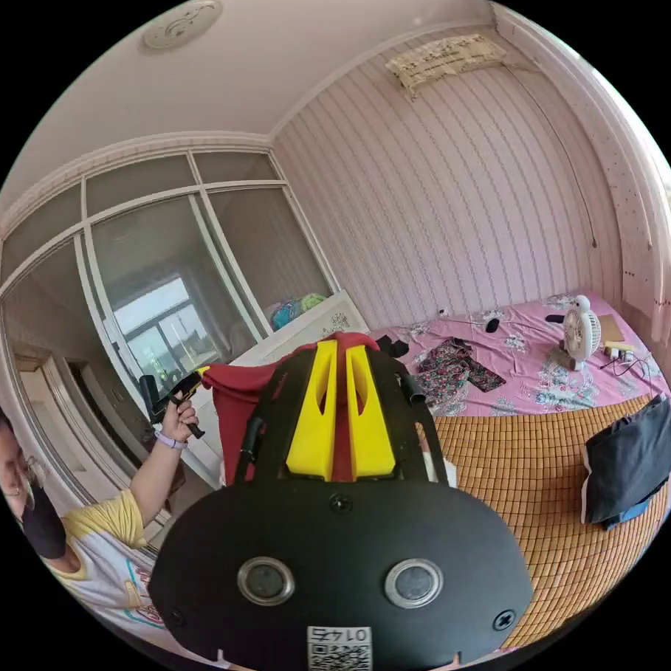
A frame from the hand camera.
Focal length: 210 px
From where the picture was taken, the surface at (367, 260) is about 203.6 centimetres away.
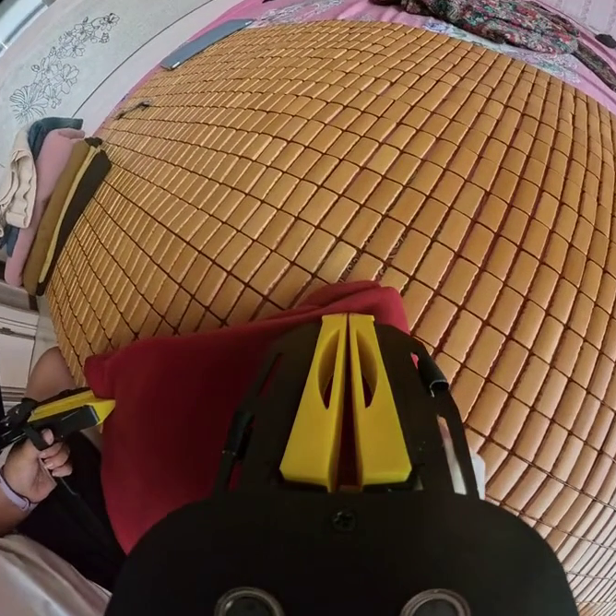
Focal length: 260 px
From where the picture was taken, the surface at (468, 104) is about 22.7 centimetres away.
